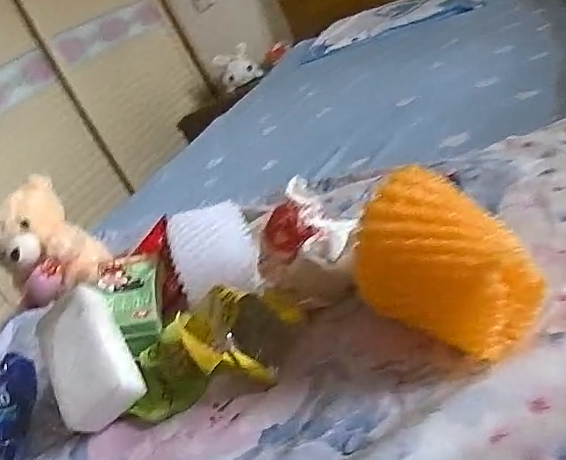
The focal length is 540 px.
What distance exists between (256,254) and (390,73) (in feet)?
3.122

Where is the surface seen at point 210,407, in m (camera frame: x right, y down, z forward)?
(-0.042, 0.097, 0.289)

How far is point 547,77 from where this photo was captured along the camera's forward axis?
2.518ft

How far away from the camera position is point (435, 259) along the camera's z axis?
8.08 inches

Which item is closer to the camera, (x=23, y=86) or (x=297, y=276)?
(x=297, y=276)

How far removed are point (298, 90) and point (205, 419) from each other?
1318mm

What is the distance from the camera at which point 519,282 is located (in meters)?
0.197

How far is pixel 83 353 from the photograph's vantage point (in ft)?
0.959

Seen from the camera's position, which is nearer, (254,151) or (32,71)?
(254,151)

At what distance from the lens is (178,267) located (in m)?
0.377

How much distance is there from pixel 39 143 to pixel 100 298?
178.6 centimetres

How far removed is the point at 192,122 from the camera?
2.485 m

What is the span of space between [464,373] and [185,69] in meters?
2.664

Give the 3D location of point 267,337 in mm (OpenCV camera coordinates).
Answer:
(-9, 57, 284)

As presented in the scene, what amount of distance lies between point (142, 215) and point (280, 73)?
3.429 feet

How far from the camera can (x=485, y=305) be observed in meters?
0.195

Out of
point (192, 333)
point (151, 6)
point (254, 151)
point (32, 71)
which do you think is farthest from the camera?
point (151, 6)

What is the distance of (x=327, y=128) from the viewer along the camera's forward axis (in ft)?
3.337

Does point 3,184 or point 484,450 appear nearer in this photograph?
point 484,450

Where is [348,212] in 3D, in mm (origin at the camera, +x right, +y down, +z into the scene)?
(51, -14, 420)

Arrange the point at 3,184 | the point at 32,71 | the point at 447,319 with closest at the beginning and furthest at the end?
the point at 447,319
the point at 3,184
the point at 32,71

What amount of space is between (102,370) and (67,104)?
1.987 meters

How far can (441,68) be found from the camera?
106.7 cm
